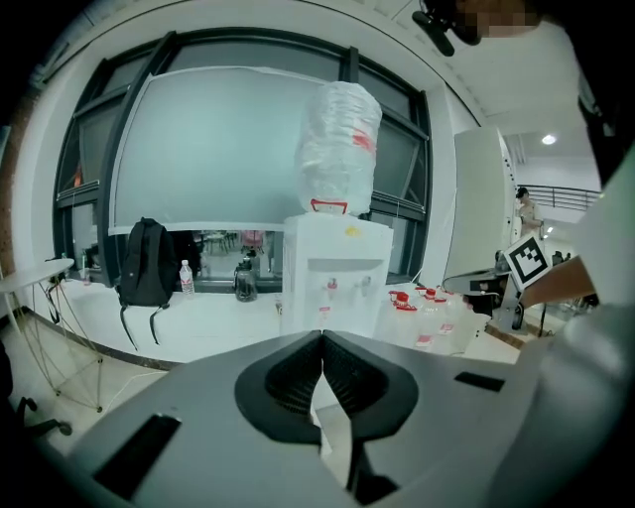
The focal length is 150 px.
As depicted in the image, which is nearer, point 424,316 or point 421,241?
point 424,316

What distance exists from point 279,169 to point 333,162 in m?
0.65

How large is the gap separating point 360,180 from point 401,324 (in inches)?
27.04

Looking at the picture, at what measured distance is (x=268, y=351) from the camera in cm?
7.6

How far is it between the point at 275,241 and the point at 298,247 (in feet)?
2.30

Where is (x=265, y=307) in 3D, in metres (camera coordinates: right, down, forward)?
(-0.279, 0.273, 0.735)

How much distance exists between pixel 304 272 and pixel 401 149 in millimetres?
1563

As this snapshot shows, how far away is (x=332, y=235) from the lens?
358 mm

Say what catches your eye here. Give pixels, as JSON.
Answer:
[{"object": "clear plastic bottle", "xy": [339, 140]}, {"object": "black backpack", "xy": [147, 263]}]

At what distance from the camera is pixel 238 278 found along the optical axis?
0.71m

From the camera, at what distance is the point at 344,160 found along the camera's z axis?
36.2cm

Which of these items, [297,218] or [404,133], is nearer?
[297,218]

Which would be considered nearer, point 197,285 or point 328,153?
point 328,153

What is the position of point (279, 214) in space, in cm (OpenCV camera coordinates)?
(-25.2, -25.8, 92.3)

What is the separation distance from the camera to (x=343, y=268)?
0.43 meters

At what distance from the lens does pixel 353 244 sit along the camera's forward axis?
0.38 m

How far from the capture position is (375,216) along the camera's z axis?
1267 mm

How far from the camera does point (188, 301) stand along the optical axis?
0.66 metres
